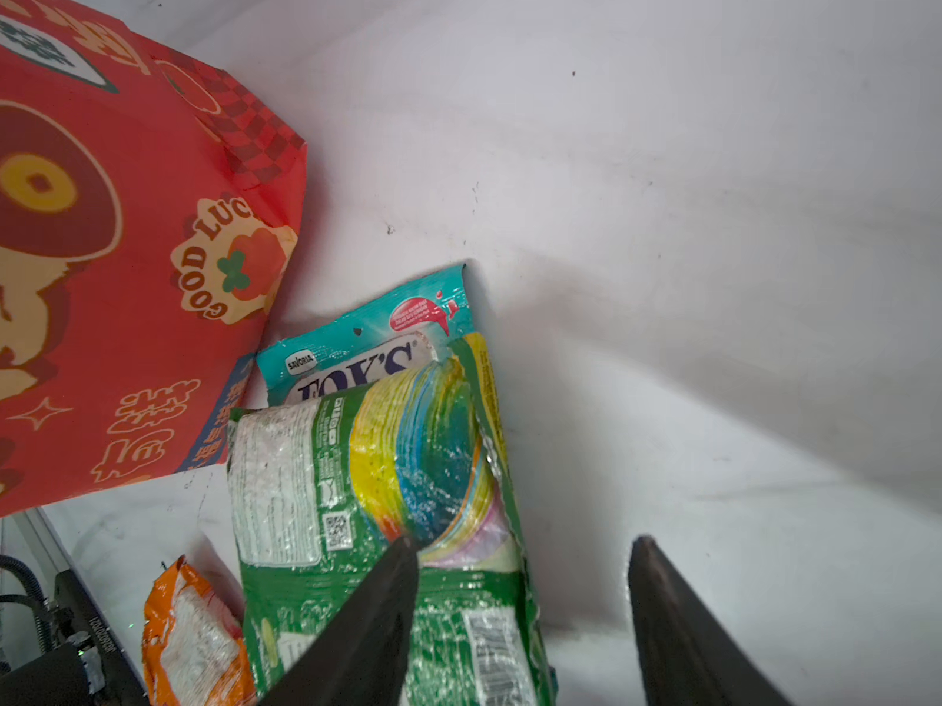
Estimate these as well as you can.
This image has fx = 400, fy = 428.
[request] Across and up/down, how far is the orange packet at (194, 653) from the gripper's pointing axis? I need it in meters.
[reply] Shift 0.21 meters left and 0.19 meters down.
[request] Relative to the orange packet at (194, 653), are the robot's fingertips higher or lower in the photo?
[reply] In the photo, the robot's fingertips appear higher than the orange packet at (194, 653).
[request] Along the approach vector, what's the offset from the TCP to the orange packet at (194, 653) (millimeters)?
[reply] 79 millimeters along the approach axis.
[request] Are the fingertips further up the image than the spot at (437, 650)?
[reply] Yes.
